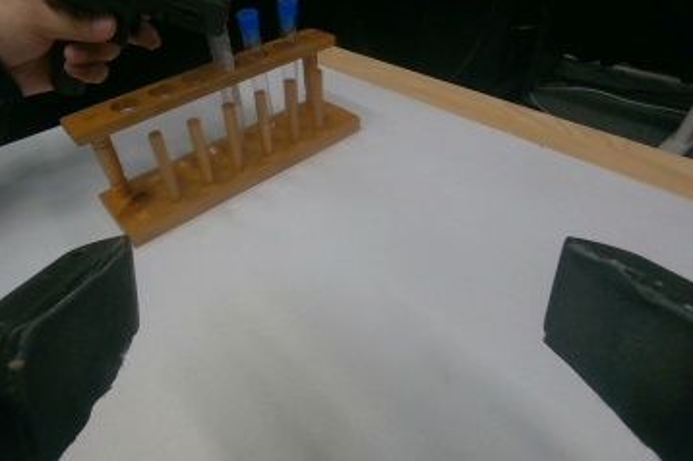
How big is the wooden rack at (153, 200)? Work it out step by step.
True span ≈ 20.6 cm
Edges: (107, 177), (320, 71)
Span in the image = sqrt((320 - 107)^2 + (177 - 71)^2) = 238 px
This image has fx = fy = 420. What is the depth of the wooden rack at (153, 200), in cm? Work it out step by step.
Distance = focal length * true span / span in the image = 420 * 20.6 / 238 = 36.4 cm
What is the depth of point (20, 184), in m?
0.40
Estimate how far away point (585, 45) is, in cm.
180.2
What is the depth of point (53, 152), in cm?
43.8
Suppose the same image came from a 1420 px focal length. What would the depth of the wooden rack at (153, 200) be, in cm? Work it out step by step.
Distance = focal length * true span / span in the image = 1420 * 20.6 / 238 = 122.9 cm
